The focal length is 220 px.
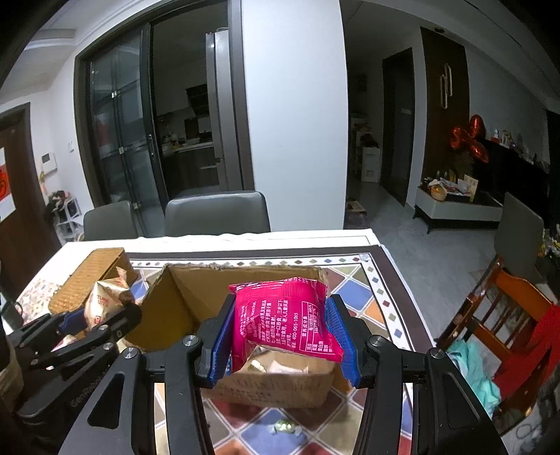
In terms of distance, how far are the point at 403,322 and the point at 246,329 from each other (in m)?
0.362

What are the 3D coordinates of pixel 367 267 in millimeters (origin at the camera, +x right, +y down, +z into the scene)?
(199, 63, 480)

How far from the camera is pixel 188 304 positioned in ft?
1.078

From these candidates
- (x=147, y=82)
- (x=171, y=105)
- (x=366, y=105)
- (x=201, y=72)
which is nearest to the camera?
(x=147, y=82)

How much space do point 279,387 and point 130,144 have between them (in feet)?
5.962

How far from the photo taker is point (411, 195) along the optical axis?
2.205 meters

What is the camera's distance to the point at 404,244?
1.758 m

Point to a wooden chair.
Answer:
(497, 315)

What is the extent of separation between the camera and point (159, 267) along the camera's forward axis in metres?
0.522

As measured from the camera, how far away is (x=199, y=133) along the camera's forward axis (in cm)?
312.2

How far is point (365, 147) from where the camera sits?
9.545 ft

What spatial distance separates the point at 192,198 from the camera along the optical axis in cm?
66.6

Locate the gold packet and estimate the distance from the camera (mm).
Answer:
(103,305), 116 mm

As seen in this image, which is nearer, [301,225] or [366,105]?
[301,225]

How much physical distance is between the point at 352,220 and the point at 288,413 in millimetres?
1682

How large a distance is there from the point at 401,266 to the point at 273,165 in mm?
1227

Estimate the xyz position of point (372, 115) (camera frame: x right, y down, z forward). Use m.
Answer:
(1.449, -2.037, 2.852)

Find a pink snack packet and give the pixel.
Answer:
(284, 322)

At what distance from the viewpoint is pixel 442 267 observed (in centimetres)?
144.6

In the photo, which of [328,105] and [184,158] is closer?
[328,105]
